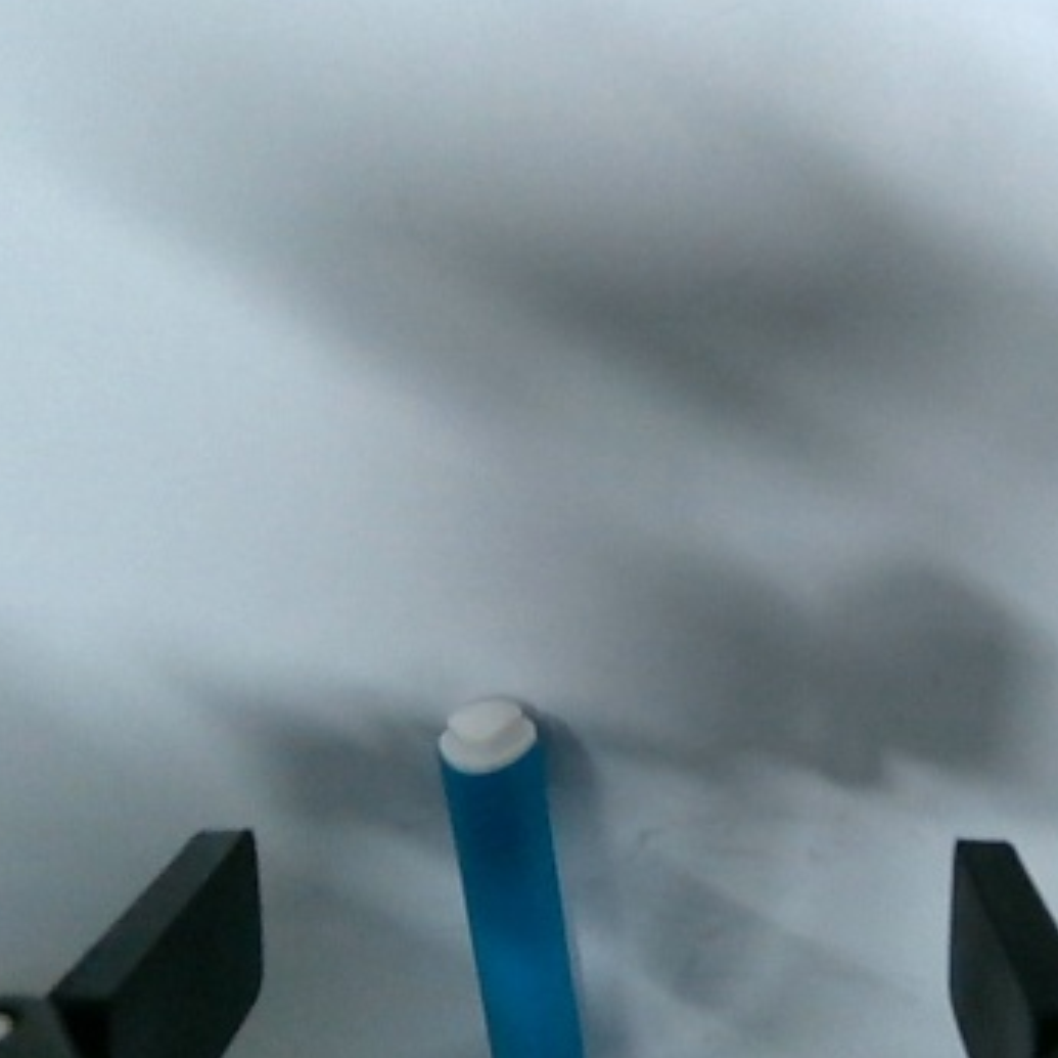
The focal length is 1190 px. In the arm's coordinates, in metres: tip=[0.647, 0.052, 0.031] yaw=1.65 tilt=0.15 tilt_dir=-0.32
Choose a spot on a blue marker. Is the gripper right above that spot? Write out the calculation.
Blue marker: pixel (513, 924)
Going straight down, the gripper lands at: (638, 753)
Gap right in the picture ≈ -0.019 m
Gap up in the picture ≈ -0.023 m
Picture right, in the arm's axes = (cos(yaw), sin(yaw)) = (cos(1.65), sin(1.65)) = (-0.079, 0.997)
Picture up, in the arm's axes = (-sin(yaw), cos(yaw)) = (-0.997, -0.079)
Move = gap right × picture right + gap up × picture up = -0.019 × (-0.079, 0.997) + (-0.023) × (-0.997, -0.079) = (0.024, -0.017) m
New position = tip + move = (0.647, 0.052) + (0.024, -0.017) = (0.671, 0.035) m
Distance to move = √(0.024² + (-0.017)²) = 0.029 m
Lined up (within 0.02 m)? 0.029 ≥ 0.02, so no
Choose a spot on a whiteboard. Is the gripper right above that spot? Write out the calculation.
Whiteboard: pixel (627, 311)
Going straight down, the gripper lands at: (638, 753)
Gap right in the picture ≈ 0.000 m
Gap up in the picture ≈ 0.073 m
Picture right, in the arm's axes = (cos(yaw), sin(yaw)) = (cos(1.65), sin(1.65)) = (-0.079, 0.997)
Picture up, in the arm's axes = (-sin(yaw), cos(yaw)) = (-0.997, -0.079)
Move = gap right × picture right + gap up × picture up = 0.000 × (-0.079, 0.997) + 0.073 × (-0.997, -0.079) = (-0.073, -0.006) m
New position = tip + move = (0.647, 0.052) + (-0.073, -0.006) = (0.574, 0.046) m
Distance to move = √((-0.073)² + (-0.006)²) = 0.073 m
Lined up (within 0.02 m)? 0.073 ≥ 0.02, so no
